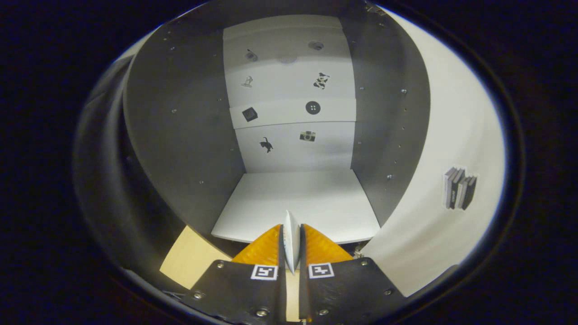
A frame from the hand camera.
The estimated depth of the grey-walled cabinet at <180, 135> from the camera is 20.8 cm.
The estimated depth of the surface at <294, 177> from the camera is 42.6 cm.
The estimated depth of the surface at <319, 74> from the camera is 31.5 cm.
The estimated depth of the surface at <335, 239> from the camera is 23.2 cm.
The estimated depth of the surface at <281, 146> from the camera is 43.1 cm.
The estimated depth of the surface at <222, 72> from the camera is 30.4 cm.
